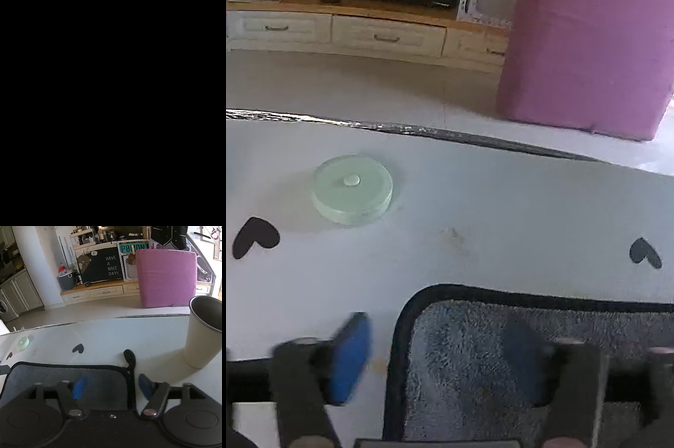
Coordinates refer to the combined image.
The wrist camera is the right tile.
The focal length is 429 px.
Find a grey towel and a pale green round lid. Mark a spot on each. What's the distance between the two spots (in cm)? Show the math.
Grey towel: pixel (639, 338), depth ≈ 22.1 cm
Pale green round lid: pixel (351, 190), depth ≈ 25.2 cm
Difference across the image ≈ 18.8 cm
Depth difference = 25.2 − 22.1 = 3.1 cm
Straight-line distance = √(difference across the image² + depth difference²) = √(18.8² + 3.1²) = 19.1 cm
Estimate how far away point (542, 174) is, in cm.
31.0
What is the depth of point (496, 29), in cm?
163.4
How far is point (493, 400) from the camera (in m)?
0.181
